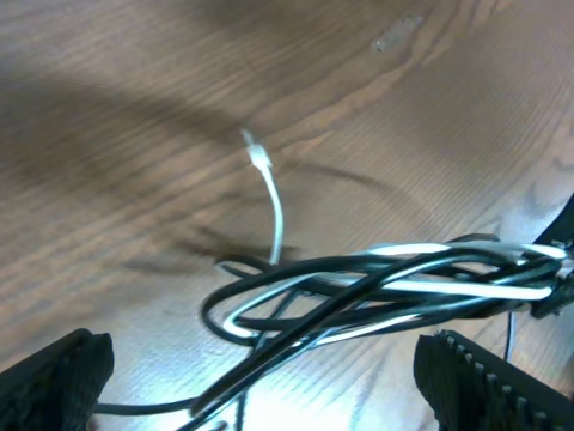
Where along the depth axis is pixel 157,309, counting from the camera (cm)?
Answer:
27.2 cm
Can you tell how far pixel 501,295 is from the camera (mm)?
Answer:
129 mm
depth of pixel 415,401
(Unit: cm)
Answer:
34.5 cm
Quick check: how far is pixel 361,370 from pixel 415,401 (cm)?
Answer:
6.2 cm
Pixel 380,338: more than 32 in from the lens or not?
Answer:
no
